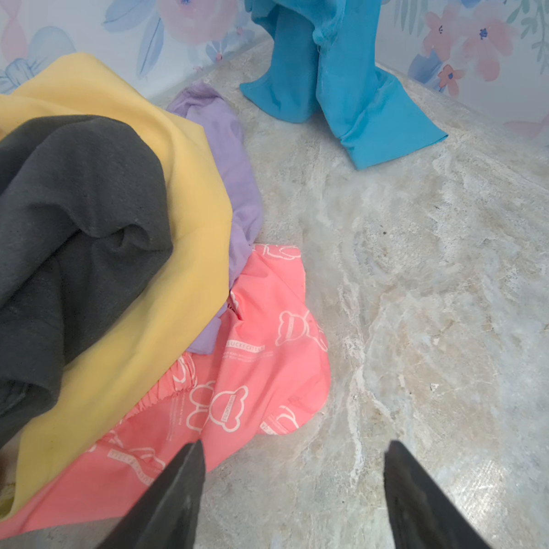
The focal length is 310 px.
<question>For the yellow cloth at (119, 368), what's the left/right correction for the gripper?</question>
<answer>Left by 11.4 cm</answer>
<question>sideways offset the pink printed cloth at (234, 393) vs gripper</question>
<answer>Left by 4.5 cm</answer>
<question>fingertips to the yellow cloth at (119, 368), forward component along the gripper's pointing direction only?</question>
<answer>About 9.9 cm</answer>
